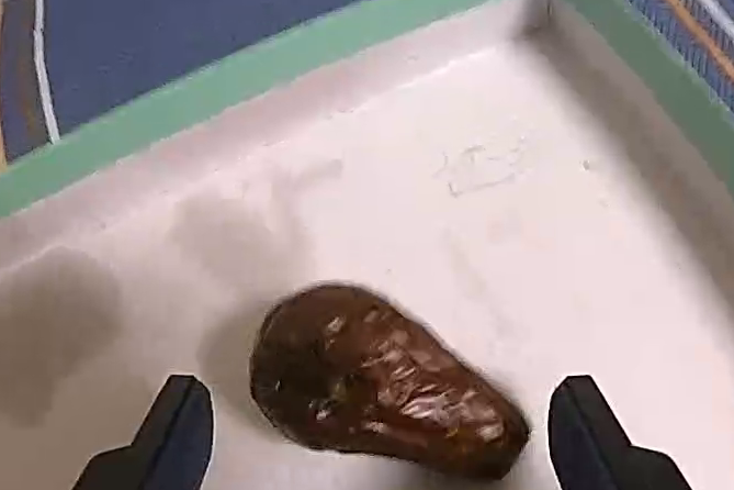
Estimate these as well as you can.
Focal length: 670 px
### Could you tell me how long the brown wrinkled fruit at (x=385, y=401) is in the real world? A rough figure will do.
5 cm

